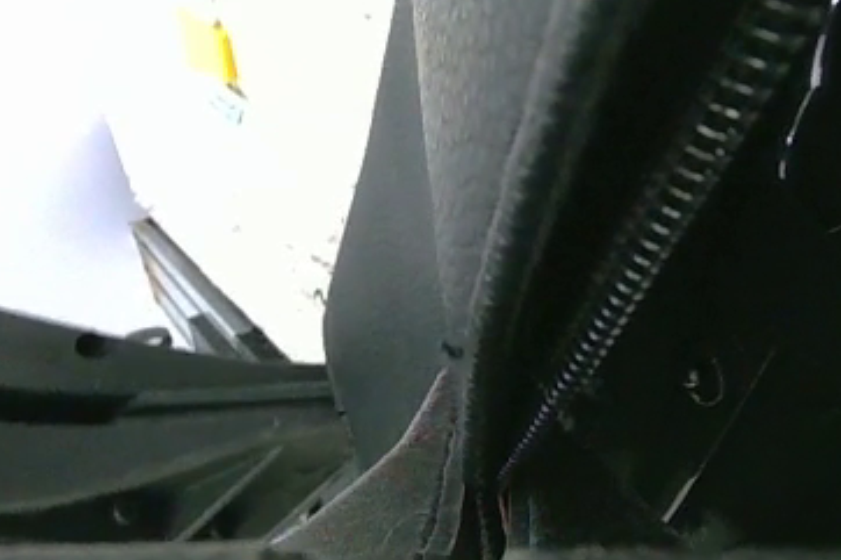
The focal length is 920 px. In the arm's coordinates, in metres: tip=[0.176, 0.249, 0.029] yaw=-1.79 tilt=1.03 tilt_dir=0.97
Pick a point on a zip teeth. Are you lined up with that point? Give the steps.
Zip teeth: pixel (772, 54)
Spot straight below the gripper: (601, 349)
Offset right in the image ~ 0.053 m
Offset up in the image ~ 0.070 m
Image right, in the arm's axes = (cos(yaw), sin(yaw)) = (cos(-1.79), sin(-1.79)) = (-0.217, -0.976)
Image up, in the arm's axes = (-sin(yaw), cos(yaw)) = (0.976, -0.217)
Move = offset right * image right + offset up * image up = 0.053 * (-0.217, -0.976) + 0.070 * (0.976, -0.217) = (0.057, -0.067) m
Target = tip + move = (0.176, 0.249) + (0.057, -0.067) = (0.233, 0.182) m
Length of the move = sqrt(0.057**2 + (-0.067)**2) = 0.088 m
Lined up (within 0.02 m)? 0.088 >= 0.02, so no
